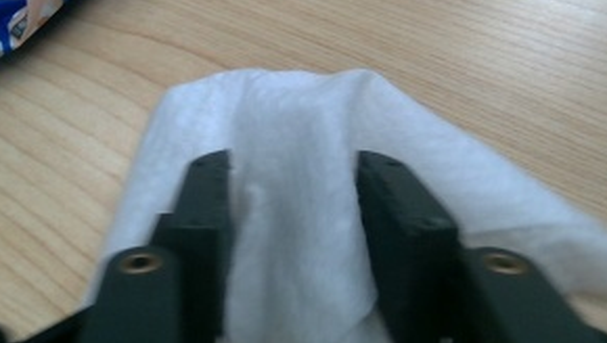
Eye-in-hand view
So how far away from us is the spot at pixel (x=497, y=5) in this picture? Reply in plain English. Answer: From where the picture was taken, the spot at pixel (x=497, y=5) is about 6.1 inches away.
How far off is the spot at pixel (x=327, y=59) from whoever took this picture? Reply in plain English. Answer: The camera sees the spot at pixel (x=327, y=59) at a depth of 5.5 inches.
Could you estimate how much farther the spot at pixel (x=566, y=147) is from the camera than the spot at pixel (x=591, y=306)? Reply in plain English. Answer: Seen from the camera, the spot at pixel (x=566, y=147) lies further off than the spot at pixel (x=591, y=306) by about 1.4 inches.
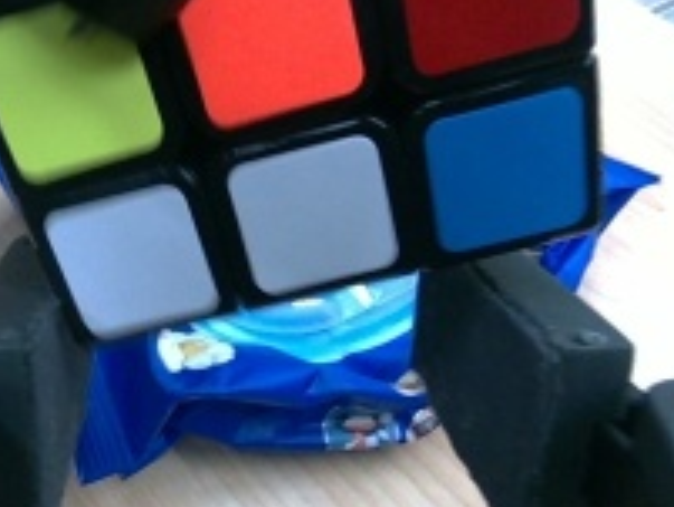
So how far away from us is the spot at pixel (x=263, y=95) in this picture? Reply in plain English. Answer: From where the picture was taken, the spot at pixel (x=263, y=95) is about 3.2 inches away.
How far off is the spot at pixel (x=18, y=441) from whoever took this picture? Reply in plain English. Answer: The camera sees the spot at pixel (x=18, y=441) at a depth of 2.8 inches.
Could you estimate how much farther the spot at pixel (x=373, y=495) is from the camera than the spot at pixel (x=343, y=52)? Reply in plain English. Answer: Seen from the camera, the spot at pixel (x=373, y=495) lies further off than the spot at pixel (x=343, y=52) by about 4.5 inches.
